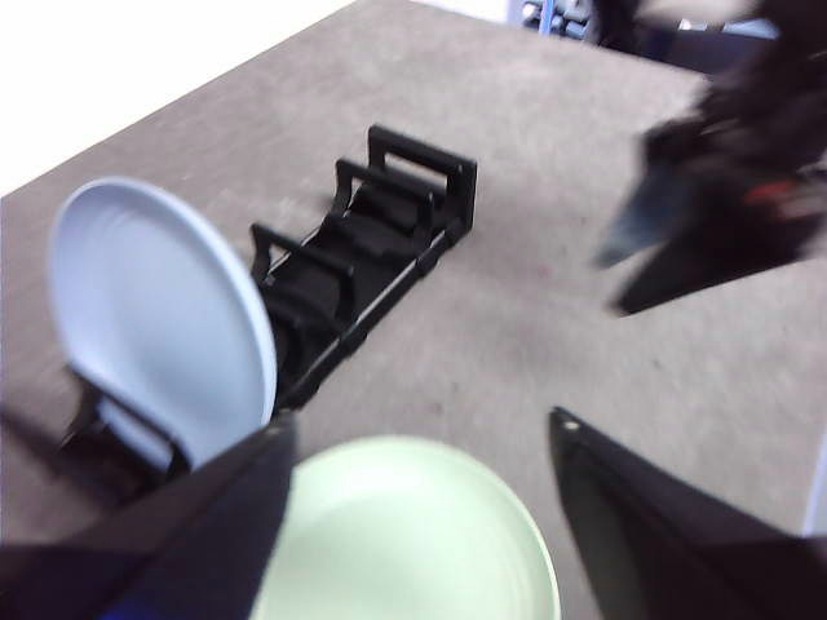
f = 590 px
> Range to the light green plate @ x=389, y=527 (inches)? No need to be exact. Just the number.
15
